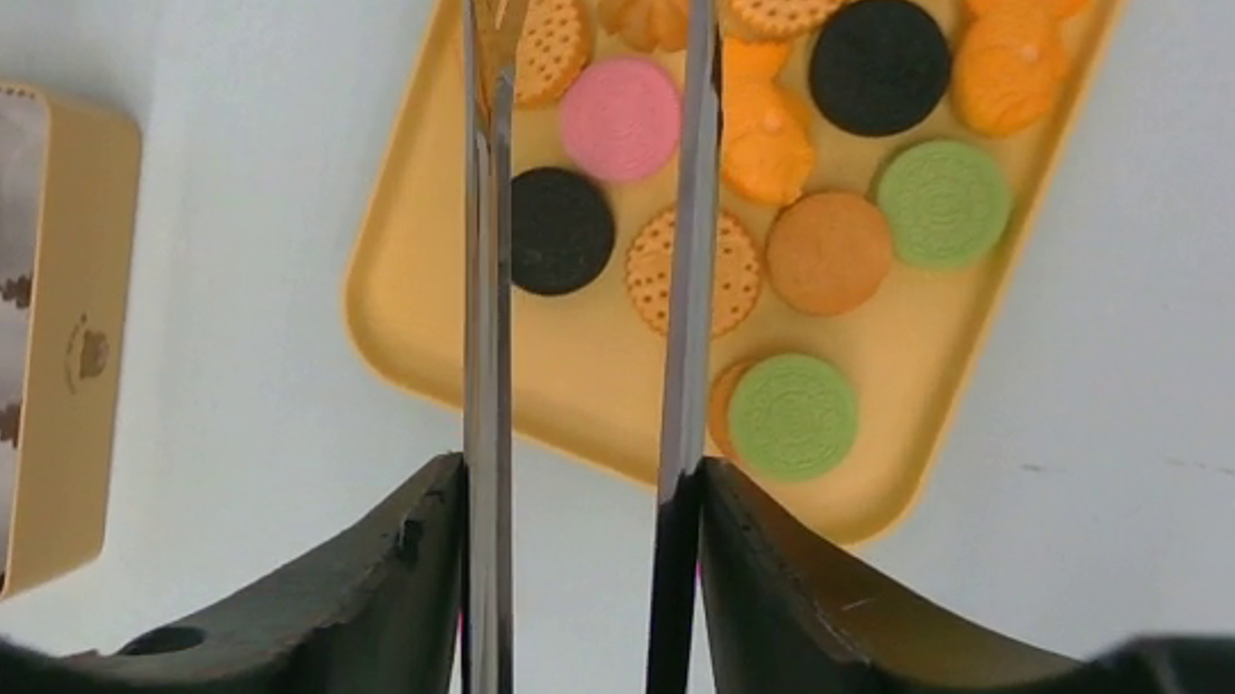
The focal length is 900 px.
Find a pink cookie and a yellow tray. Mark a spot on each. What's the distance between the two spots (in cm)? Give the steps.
Pink cookie: at (619, 119), depth ≈ 31.5 cm
Yellow tray: at (432, 309), depth ≈ 33.6 cm
Offset in the image plane ≈ 9.6 cm
Depth offset = 33.6 - 31.5 = 2.1 cm
Total distance = sqrt(offset in the image plane^2 + depth offset^2) = sqrt(9.6^2 + 2.1^2) = 9.8 cm
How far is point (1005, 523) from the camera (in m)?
0.312
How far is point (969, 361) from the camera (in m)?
0.298
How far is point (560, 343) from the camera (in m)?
0.330
